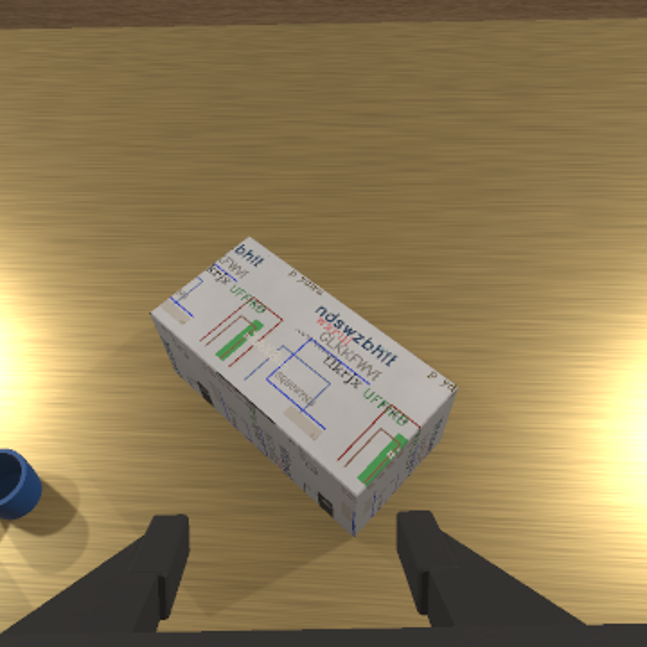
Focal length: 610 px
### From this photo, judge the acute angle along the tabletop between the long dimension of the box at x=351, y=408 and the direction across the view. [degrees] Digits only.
43

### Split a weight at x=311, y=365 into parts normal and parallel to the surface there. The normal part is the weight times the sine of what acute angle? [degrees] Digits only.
90

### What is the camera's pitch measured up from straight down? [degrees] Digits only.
34

